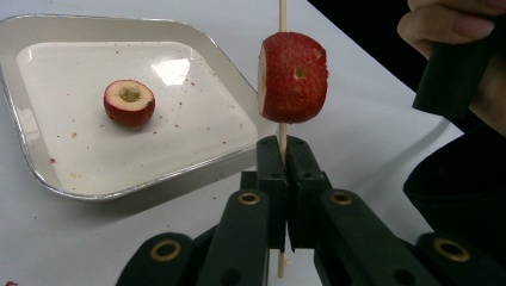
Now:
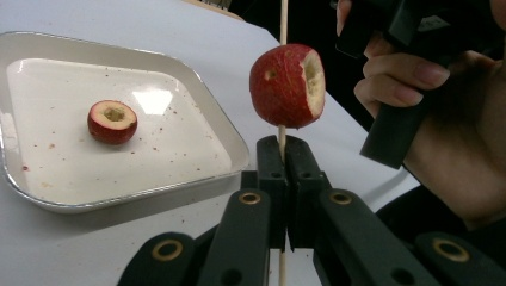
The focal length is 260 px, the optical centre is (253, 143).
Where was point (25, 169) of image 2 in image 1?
[53, 162]
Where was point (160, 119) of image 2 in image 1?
[178, 93]
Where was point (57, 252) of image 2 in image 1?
[97, 240]
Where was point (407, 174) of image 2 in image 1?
[449, 124]
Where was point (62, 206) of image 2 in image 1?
[92, 198]
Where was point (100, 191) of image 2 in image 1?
[128, 176]
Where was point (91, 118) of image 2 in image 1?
[107, 102]
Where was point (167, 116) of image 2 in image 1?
[185, 88]
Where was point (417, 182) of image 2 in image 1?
[461, 131]
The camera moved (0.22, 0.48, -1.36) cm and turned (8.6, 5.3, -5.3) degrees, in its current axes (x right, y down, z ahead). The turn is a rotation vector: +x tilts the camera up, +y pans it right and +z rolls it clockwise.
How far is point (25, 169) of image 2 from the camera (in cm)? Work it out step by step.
Same point in image 1: (53, 162)
Lens distortion: small
Corrected for the turn = (53, 162) rotated by (-8.6, -5.3, 5.3) degrees = (5, 183)
Disparity in x = 5 - 25 = -20 px
Pixels from centre = 5 - 253 = -248 px
Depth = (focal length * move right - pixels from centre * move ahead) / disparity = (260 * 0.22 - (-248) * (-1.36)) / (-20) = (57.2 - 337.28) / (-20) = -280.08 / (-20) = 14.0 cm
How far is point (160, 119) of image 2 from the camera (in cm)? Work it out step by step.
Same point in image 1: (178, 93)
Lens distortion: small
Corrected for the turn = (178, 93) rotated by (-8.6, -5.3, 5.3) degrees = (156, 124)
Disparity in y = 124 - 119 = 5 px, too small to triangulate
Depth by eye: about 21.2 cm
